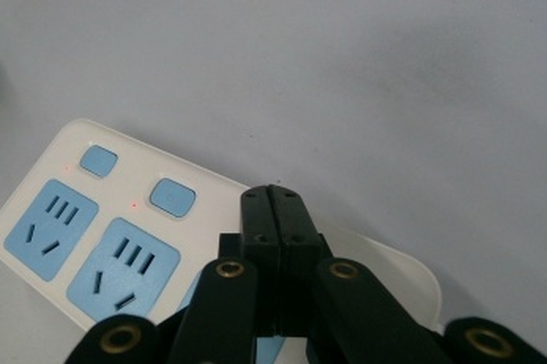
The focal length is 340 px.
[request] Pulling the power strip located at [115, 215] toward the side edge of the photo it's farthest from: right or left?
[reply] right
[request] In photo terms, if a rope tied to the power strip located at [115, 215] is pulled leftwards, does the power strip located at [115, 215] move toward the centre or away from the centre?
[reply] away from the centre
